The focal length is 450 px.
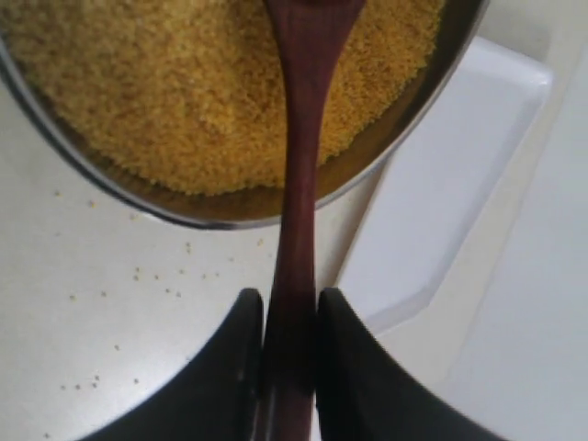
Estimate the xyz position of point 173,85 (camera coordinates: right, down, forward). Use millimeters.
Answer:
(-27, -26, 102)

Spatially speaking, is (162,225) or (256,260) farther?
(256,260)

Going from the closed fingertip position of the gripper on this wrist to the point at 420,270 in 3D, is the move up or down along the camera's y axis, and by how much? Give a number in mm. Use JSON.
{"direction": "down", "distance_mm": 34}

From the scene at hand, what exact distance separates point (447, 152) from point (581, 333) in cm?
38.1

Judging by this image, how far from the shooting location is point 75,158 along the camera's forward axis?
0.081m

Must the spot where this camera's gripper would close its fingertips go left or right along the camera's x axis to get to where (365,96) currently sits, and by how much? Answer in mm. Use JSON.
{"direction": "right", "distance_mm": 25}

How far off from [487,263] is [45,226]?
1.841ft

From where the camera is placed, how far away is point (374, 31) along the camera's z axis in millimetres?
144

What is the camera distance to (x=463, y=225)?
1.432 feet

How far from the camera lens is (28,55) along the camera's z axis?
82 millimetres

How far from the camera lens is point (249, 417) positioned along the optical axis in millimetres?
80

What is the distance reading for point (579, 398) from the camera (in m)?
0.607

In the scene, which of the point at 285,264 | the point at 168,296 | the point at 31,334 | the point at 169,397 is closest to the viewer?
the point at 169,397

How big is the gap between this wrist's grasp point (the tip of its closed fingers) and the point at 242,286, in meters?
0.136

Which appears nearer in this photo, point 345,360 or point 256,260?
point 345,360

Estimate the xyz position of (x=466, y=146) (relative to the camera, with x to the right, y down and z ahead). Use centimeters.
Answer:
(13.5, -4.2, 35.3)

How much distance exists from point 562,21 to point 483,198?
0.157 meters

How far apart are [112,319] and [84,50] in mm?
145

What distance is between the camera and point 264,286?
0.268 m

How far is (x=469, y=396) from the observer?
81.0 cm

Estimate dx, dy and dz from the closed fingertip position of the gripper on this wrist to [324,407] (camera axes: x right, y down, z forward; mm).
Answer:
(7, 12, -24)

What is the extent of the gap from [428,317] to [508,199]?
0.165 m

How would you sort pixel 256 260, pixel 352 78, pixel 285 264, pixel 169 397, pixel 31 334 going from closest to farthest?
pixel 169 397, pixel 285 264, pixel 352 78, pixel 31 334, pixel 256 260

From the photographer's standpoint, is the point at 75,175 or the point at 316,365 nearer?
the point at 316,365

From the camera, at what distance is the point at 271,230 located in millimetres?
244

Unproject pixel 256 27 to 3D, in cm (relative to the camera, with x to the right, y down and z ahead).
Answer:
(-0.9, -4.6, 11.9)

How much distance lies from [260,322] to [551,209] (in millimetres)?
515
